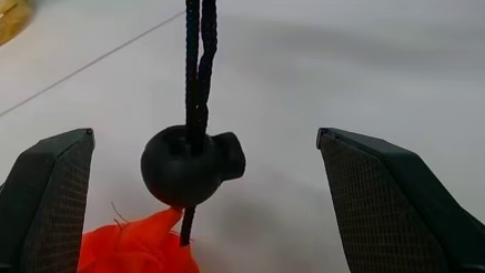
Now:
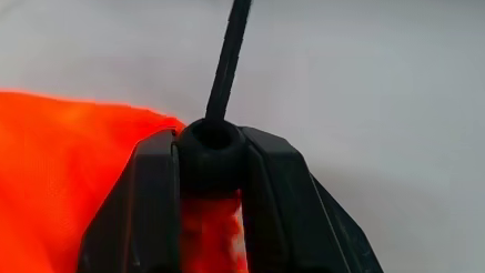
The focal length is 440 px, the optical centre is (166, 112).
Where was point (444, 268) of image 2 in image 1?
out of view
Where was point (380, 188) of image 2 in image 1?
out of view
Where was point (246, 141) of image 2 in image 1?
on the gripper
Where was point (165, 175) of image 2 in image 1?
on the gripper
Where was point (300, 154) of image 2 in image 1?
on the gripper
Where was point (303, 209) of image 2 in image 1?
on the gripper
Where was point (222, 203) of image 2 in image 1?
on the gripper
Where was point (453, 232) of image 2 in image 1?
out of view
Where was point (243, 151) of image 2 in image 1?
on the gripper
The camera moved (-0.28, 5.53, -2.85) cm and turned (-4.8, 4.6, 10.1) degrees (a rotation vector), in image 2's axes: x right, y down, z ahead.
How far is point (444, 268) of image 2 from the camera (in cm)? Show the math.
Match in image 1: out of view, so can't triangulate
Estimated depth ≈ 10.0 cm
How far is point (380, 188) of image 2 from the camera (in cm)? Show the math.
Match in image 1: out of view, so can't triangulate
Estimated depth ≈ 11.7 cm
